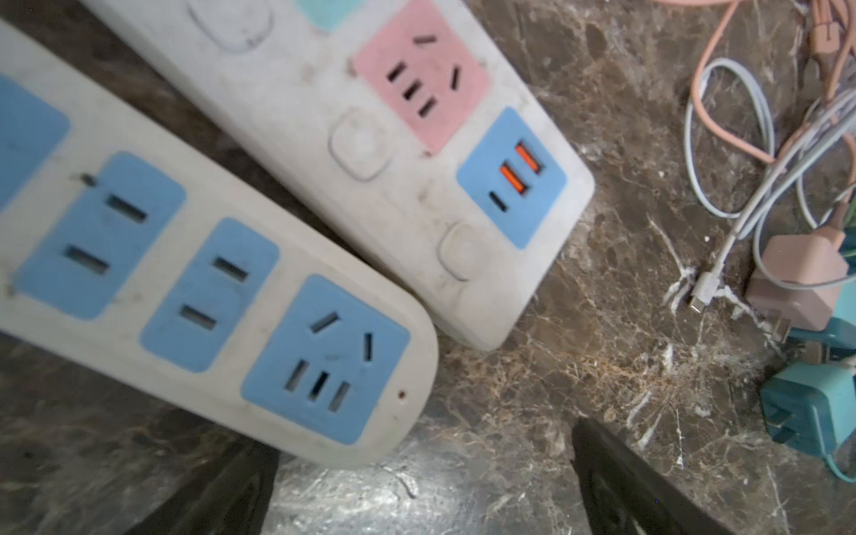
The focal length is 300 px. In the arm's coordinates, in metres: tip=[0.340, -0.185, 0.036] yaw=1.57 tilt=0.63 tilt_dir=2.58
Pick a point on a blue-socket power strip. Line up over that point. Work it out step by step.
Blue-socket power strip: at (208, 297)
Where the gripper would land: (398, 410)
Offset right in the image ≈ -0.057 m
Offset up in the image ≈ 0.043 m
Image right, in the arm's axes = (cos(yaw), sin(yaw)) = (cos(1.57), sin(1.57)) = (0.001, 1.000)
Image up, in the arm's axes = (-sin(yaw), cos(yaw)) = (-1.000, 0.001)
Move = offset right × image right + offset up × image up = -0.057 × (0.001, 1.000) + 0.043 × (-1.000, 0.001) = (-0.043, -0.057) m
Goal = tip + move = (0.340, -0.185) + (-0.043, -0.057) = (0.297, -0.242) m
Distance to move = √((-0.043)² + (-0.057)²) = 0.071 m
Lined up before moving (within 0.02 m)? 0.071 ≥ 0.02, so no
